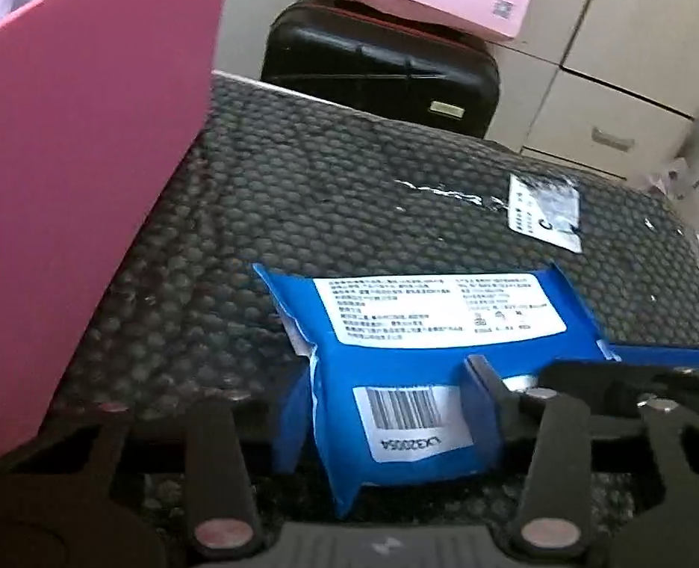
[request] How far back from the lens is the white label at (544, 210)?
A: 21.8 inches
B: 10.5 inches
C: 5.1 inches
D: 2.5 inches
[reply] B
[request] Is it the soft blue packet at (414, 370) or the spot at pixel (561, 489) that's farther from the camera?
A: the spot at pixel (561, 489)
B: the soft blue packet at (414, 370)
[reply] B
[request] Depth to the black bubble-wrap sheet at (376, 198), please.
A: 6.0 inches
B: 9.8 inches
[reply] B
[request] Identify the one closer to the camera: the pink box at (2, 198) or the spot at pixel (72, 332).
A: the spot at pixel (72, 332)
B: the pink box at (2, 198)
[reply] B
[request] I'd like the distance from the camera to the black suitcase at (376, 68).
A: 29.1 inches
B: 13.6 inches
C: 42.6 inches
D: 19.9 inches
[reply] A
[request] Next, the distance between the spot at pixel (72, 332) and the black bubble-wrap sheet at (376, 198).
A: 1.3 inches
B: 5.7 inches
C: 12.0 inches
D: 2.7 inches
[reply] B
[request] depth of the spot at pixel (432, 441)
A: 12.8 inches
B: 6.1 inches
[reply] B
